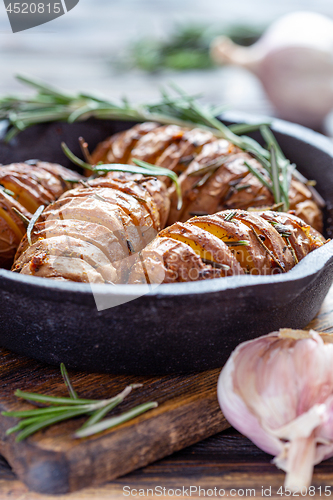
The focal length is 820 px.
* **estimated width of the rosemary sprig near <72, 411>:** 2.8 centimetres.
* **the rosemary sprig near <72, 411> to the rosemary needle near <34, 222> dist:** 8.9 centimetres.
